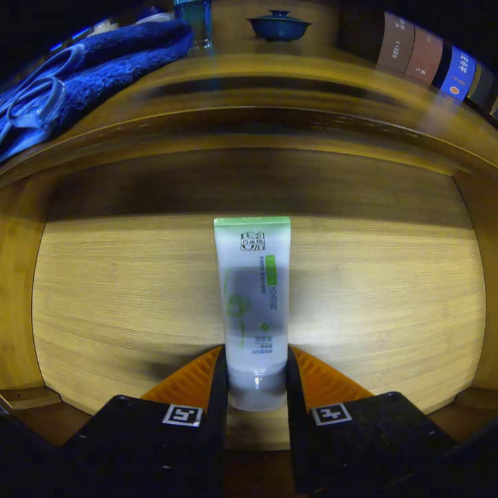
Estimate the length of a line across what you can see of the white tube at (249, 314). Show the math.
Real size ≈ 3.7 cm
Edge pixels: (223, 314), (288, 314)
Size in the image = 288 - 223 = 65 px
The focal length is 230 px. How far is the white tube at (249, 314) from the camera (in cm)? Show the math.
Depth = focal length × real size / size in the image = 230 × 3.7 / 65 = 13.1 cm
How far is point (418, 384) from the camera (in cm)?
14.2
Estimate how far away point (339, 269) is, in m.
0.167
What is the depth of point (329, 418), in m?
0.061
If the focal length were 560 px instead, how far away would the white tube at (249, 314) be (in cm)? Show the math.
Depth = focal length × real size / size in the image = 560 × 3.7 / 65 = 31.9 cm
